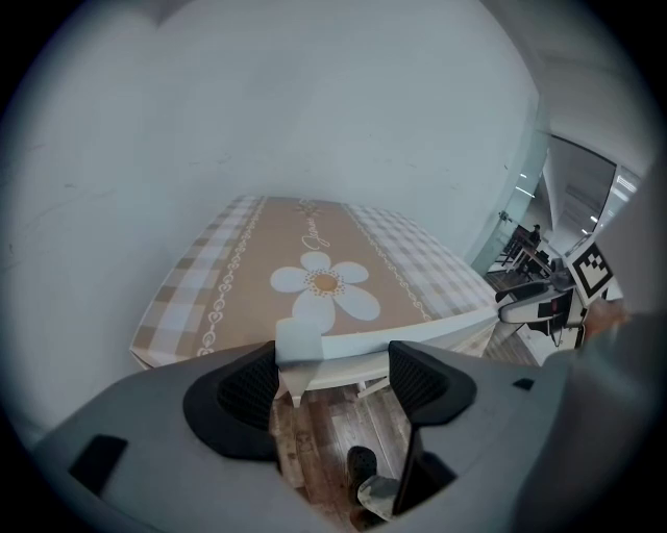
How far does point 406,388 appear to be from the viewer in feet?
0.209

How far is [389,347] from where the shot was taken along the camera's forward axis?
90 mm

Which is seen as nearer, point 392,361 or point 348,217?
point 392,361

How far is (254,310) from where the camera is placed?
18.8cm

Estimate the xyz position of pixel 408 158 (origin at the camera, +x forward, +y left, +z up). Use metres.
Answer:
(0.668, -0.362, 0.545)

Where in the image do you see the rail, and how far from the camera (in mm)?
(354,341), 92 mm

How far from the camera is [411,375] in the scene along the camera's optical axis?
0.207ft

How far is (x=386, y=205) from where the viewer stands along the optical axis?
0.802 metres

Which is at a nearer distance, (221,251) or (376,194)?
(221,251)

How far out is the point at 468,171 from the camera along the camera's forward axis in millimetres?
785

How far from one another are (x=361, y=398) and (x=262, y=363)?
0.928 meters

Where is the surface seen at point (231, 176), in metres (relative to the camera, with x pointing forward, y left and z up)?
(0.517, 0.423, 0.363)

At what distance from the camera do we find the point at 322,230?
40.7cm

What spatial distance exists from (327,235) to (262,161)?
1.493 feet

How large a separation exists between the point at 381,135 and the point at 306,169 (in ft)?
1.229

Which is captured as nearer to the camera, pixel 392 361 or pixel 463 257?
pixel 392 361

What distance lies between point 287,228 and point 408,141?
736mm

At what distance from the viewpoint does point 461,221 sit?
3.469 ft
